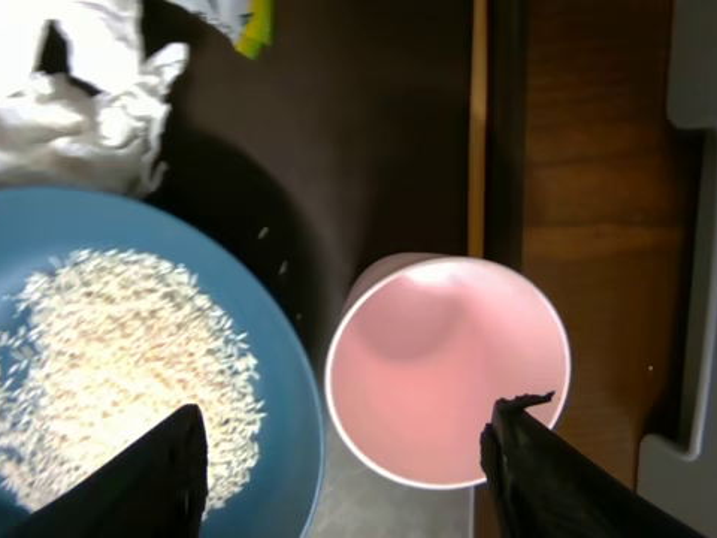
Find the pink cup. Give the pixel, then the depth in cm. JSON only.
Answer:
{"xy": [445, 371], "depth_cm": 21.5}

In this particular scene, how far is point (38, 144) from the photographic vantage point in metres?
0.188

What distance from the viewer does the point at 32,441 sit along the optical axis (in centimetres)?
23.3

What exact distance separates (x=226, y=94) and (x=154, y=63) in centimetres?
3.5

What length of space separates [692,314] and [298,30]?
0.225 meters

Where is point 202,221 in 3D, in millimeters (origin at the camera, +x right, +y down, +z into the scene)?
(-73, -22, 224)

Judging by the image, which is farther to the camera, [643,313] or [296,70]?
[643,313]

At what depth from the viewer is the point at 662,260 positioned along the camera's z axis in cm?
24.5

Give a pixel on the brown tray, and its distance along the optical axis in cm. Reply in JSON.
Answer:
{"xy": [357, 150], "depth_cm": 22.4}

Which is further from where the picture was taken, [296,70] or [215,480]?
[215,480]

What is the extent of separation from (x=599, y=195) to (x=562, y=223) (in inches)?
0.88

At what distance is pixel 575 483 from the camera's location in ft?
0.211

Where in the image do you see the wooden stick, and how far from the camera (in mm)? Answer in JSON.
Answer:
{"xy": [477, 121], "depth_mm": 226}

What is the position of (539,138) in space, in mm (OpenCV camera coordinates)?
(85, -62, 232)

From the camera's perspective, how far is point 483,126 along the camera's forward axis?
227 millimetres

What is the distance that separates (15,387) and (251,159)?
16.0 centimetres

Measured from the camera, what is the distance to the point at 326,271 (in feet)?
0.762

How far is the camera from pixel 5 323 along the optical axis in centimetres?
22.1

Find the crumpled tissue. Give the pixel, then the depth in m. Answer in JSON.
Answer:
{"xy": [14, 111], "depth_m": 0.185}

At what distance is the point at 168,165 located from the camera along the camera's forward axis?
0.717 feet
